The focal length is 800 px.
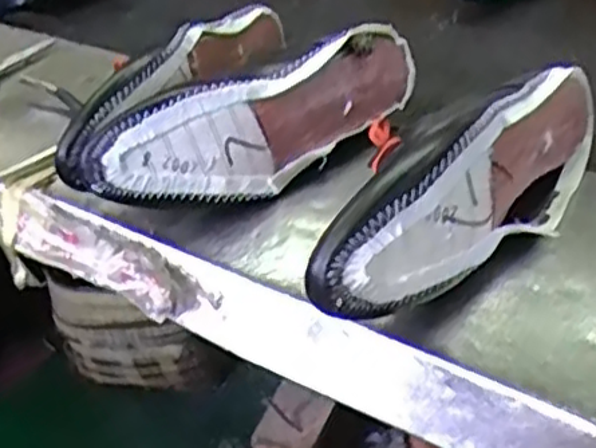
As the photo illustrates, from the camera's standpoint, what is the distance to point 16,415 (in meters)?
1.363

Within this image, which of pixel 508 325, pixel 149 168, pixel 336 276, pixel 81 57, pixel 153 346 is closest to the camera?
pixel 336 276

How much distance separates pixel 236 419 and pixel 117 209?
66.1 centimetres

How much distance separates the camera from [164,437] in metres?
1.257

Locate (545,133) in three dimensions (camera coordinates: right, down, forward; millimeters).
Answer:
(162, -59, 529)

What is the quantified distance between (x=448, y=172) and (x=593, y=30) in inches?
19.16

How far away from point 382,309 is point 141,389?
0.961 m

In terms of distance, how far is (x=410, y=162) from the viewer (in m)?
0.442

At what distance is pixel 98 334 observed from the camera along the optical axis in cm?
126.1

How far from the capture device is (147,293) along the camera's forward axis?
22.45 inches

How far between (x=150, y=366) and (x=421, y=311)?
0.851m

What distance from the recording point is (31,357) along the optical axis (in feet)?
4.720

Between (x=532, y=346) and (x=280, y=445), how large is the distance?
2.290 feet

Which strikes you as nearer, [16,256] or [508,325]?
[508,325]

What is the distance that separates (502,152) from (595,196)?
109 millimetres

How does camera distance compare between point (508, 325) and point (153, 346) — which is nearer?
point (508, 325)

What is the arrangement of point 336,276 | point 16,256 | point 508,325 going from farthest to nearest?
1. point 16,256
2. point 508,325
3. point 336,276

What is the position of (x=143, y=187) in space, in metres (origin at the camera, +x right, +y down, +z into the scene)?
(-0.110, -0.026, 0.562)

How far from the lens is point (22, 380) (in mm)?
1411

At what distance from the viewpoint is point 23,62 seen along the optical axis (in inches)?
32.52

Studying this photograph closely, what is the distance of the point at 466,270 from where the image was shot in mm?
481

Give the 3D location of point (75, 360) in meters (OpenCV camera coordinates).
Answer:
(-0.375, 0.229, 1.325)

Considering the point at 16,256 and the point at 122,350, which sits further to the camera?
the point at 122,350
